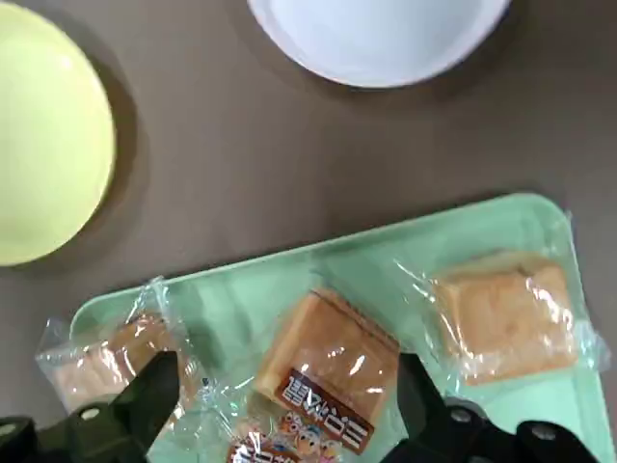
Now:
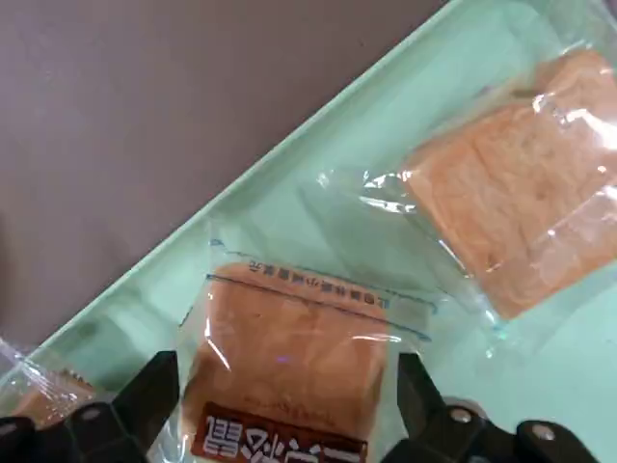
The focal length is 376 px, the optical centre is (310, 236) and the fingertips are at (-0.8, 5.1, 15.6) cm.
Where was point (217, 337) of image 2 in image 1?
[307, 329]
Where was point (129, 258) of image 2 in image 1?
[231, 254]
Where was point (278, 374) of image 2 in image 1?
[335, 365]
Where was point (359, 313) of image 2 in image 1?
[389, 348]
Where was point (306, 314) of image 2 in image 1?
[359, 337]
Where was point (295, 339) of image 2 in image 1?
[349, 349]
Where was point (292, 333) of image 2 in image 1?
[349, 345]
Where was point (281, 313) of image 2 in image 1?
[346, 330]
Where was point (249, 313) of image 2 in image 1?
[329, 324]
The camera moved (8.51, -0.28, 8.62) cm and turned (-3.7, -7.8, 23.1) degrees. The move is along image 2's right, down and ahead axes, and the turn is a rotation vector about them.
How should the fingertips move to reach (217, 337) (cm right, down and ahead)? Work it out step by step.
Same point in image 1: (307, 329)
Lens distortion: small
With the camera's turn undone = (307, 329) rotated by (3.7, 7.8, -23.1) degrees = (389, 289)
Shift in x = 389 - 217 = 172 px
Pixels from centre = 389 - 310 = 79 px
Depth = (focal length * move right - pixels from centre * move ahead) / shift = (376 * 8.51 - 79 * 8.62) / 172 = (3199.76 - 680.98) / 172 = 2518.78 / 172 = 14.6 cm
Right of the camera = (x - centre x) * depth / focal length = (217 - 310) * 14.6 / 376 = -3.6 cm
Down from the camera = (y - centre y) * depth / focal length = (337 - 236) * 14.6 / 376 = 3.9 cm
From the fingertips = (right, down, depth) - fingertips = (-3.6, 3.9, 14.6) - (-0.8, 5.1, 15.6) = (-2.8, -1.2, -1.0) cm
Between the fingers? maybe
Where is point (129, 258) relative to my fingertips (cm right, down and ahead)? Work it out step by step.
Same point in image 1: (231, 254)
Lens distortion: small
With the camera's turn undone = (231, 254) rotated by (3.7, 7.8, -23.1) degrees = (290, 249)
Shift in x = 290 - 129 = 161 px
Pixels from centre = 290 - 310 = -20 px
Depth = (focal length * move right - pixels from centre * move ahead) / shift = (376 * 8.51 - (-20) * 8.62) / 161 = (3199.76 - (-172.4)) / 161 = 3372.16 / 161 = 20.9 cm
Right of the camera = (x - centre x) * depth / focal length = (129 - 310) * 20.9 / 376 = -10.1 cm
Down from the camera = (y - centre y) * depth / focal length = (258 - 236) * 20.9 / 376 = 1.2 cm
From the fingertips = (right, down, depth) - fingertips = (-10.1, 1.2, 20.9) - (-0.8, 5.1, 15.6) = (-9.3, -3.9, 5.3) cm
Between the fingers? no
